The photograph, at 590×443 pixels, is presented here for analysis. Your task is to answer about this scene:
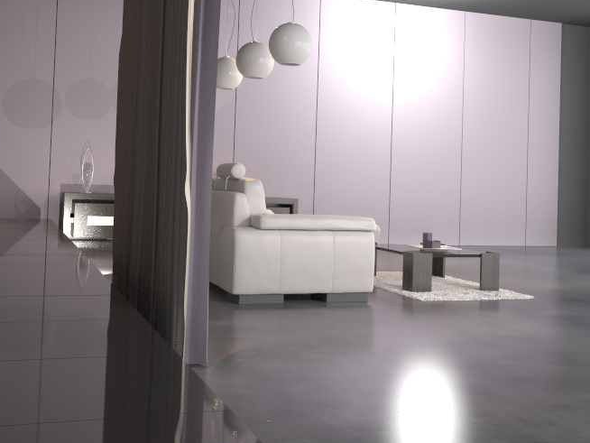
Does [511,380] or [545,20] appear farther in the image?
[545,20]

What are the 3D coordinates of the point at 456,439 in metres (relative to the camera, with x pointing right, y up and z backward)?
(0.48, -0.64, -2.42)

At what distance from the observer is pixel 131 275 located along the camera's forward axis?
12.3ft

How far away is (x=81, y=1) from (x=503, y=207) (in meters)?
5.80

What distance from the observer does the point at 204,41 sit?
10.2 ft

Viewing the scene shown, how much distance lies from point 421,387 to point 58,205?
20.6 ft

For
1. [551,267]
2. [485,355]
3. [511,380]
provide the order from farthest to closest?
[551,267], [485,355], [511,380]

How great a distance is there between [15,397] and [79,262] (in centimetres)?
255

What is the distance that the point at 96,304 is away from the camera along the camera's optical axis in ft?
9.17

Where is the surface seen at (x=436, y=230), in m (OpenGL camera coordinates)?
(1.77, -0.11, -10.06)

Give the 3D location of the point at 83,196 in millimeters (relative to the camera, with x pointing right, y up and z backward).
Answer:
(-2159, 261, -8185)

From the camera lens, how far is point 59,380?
177 cm

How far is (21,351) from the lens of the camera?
2.03m

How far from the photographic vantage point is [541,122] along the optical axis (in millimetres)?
10516

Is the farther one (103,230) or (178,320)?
(103,230)

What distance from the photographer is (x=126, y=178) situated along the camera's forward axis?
4.05m

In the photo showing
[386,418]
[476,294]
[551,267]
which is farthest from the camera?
[551,267]

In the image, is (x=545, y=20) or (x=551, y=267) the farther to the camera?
(x=545, y=20)

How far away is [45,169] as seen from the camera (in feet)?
27.7

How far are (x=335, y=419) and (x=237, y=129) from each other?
6787mm

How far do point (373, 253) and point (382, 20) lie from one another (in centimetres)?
531

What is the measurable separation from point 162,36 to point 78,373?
71.5 inches

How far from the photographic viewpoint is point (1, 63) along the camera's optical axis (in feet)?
27.0
